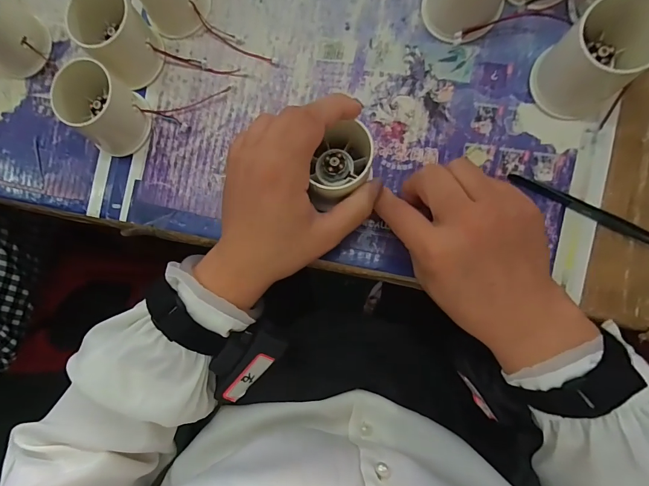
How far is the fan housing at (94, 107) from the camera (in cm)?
29.2
